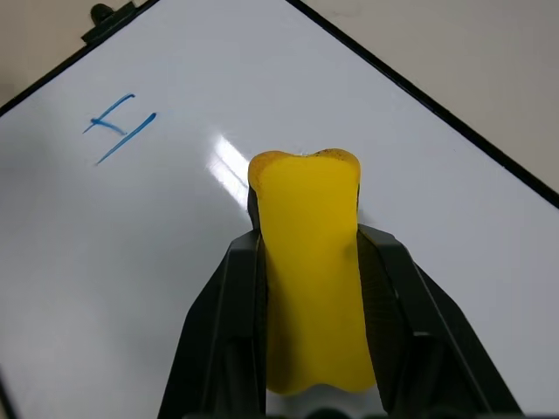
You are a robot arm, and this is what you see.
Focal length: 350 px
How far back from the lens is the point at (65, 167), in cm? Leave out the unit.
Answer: 16
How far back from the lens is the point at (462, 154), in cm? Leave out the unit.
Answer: 14
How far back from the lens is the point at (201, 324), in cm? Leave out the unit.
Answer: 6
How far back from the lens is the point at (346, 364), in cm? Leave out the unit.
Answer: 9
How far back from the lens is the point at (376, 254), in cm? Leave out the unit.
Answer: 8
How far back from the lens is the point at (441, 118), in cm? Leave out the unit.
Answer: 14
